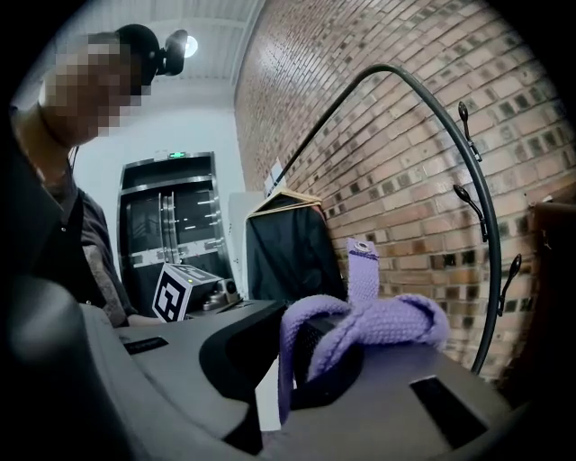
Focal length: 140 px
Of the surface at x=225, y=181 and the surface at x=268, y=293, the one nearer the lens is the surface at x=268, y=293.
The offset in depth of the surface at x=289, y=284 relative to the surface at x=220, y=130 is -1.79 m.
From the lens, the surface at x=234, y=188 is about 2.42 m away.
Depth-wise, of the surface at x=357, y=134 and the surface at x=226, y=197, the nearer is the surface at x=357, y=134.
